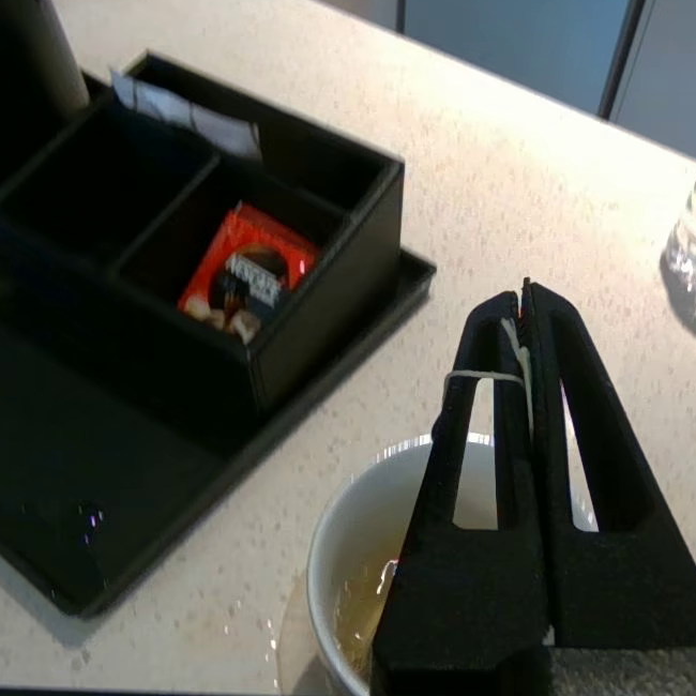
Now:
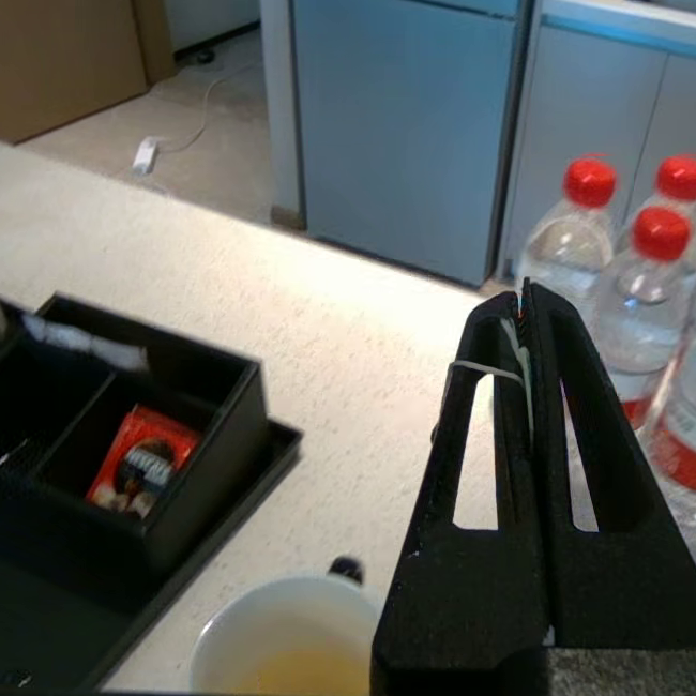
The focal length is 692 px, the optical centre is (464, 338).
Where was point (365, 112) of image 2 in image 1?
out of view
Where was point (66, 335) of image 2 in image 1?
[161, 101]
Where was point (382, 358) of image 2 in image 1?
[528, 194]
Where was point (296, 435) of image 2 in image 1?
[427, 269]
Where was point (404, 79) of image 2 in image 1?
out of view
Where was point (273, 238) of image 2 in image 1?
[396, 42]
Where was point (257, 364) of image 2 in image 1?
[399, 164]
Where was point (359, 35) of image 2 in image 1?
out of view
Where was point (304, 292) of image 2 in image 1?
[434, 108]
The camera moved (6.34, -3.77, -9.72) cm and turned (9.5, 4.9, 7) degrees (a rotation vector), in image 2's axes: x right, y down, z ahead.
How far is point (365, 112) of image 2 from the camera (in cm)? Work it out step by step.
Match in image 1: out of view, so can't triangulate
Depth: about 173.1 cm
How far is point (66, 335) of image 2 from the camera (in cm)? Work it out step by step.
Match in image 1: (161, 101)
Lens distortion: small
With the camera's turn undone = (161, 101) rotated by (-9.5, -4.9, -7) degrees = (81, 258)
Parallax in y = 258 - 335 = -77 px
Pixels from centre = 258 - 338 = -80 px
Depth = (focal length * move down - pixels from centre * move ahead) / parallax = (692 * (-3.77) - (-80) * (-9.72)) / (-77) = (-2608.84 - 777.6) / (-77) = -3386.44 / (-77) = 44.0 cm
